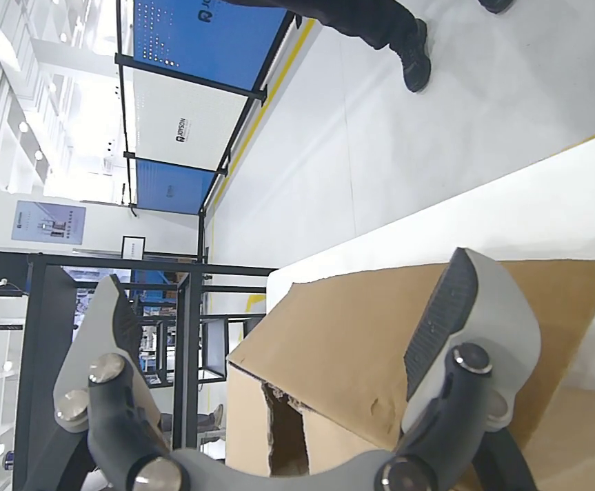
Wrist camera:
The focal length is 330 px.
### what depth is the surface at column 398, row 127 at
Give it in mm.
Roughly 1214 millimetres from the viewpoint.

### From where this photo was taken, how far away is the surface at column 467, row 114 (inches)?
37.2 inches from the camera.

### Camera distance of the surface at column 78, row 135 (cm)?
I'd estimate 423.3 centimetres.

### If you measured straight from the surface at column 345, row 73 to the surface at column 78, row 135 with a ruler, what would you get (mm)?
Estimated: 4094 millimetres.

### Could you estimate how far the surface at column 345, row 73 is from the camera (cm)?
Approximately 161.7 centimetres.

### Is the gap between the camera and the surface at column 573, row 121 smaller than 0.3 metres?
no

